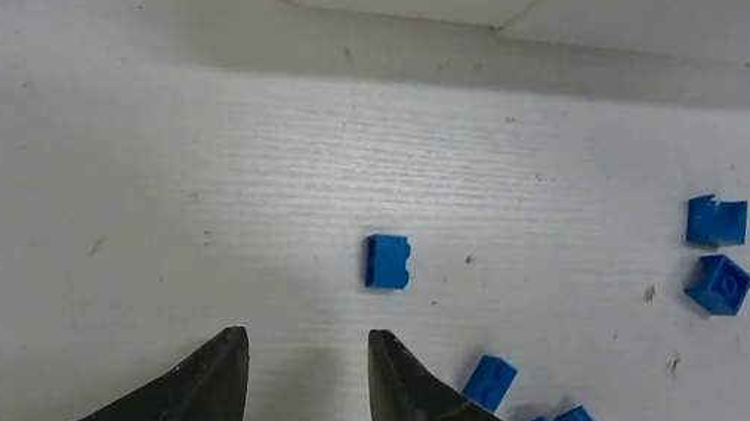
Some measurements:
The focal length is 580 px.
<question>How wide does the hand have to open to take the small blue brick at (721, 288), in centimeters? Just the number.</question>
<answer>1.8</answer>
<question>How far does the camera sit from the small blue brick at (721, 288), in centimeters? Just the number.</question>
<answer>19.8</answer>
